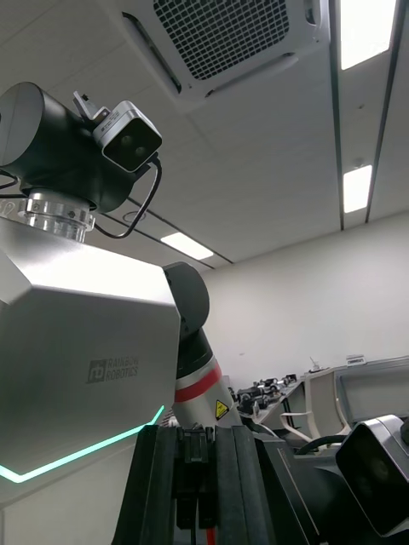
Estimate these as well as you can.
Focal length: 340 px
> Tell me how far into the scene the spot at pixel x=160, y=527 sits, measured from the camera. Reply in plain English.
The image puts the spot at pixel x=160, y=527 at a depth of 0.07 m.
> Along the viewing direction, how far away is the spot at pixel x=284, y=139? Reply in plain English.
The distance between the lens and the spot at pixel x=284, y=139 is 2.82 m.
> distance from camera to the spot at pixel x=245, y=110? Reply in plain English.
In camera coordinates, the spot at pixel x=245, y=110 has a depth of 2.42 m.
> Estimate how far from the lens the spot at pixel x=239, y=50 is. Reply in plain English.
In camera coordinates, the spot at pixel x=239, y=50 has a depth of 1.84 m.
